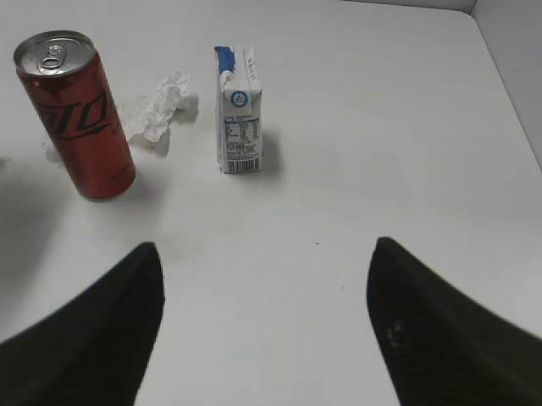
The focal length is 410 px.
Measured from the camera, the surface at (304,358) is 0.302 meters away.
Measured from the camera, the crumpled tissue at (157,105) is 0.438 meters away.
Measured from the camera, the surface at (234,183) is 0.401 meters away.
Measured from the camera, the surface at (35,249) is 0.345 meters away.
